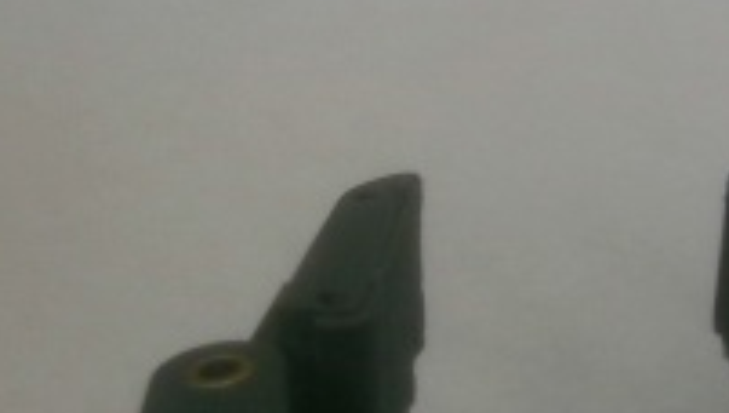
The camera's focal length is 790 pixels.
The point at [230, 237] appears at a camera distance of 20.8 cm.
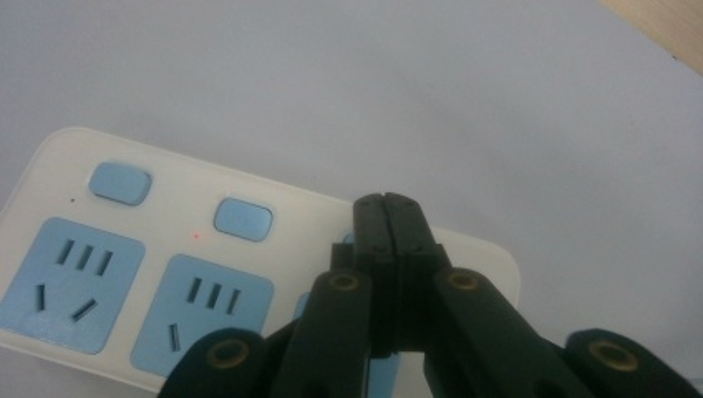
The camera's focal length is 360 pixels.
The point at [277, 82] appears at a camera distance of 16.3 cm.
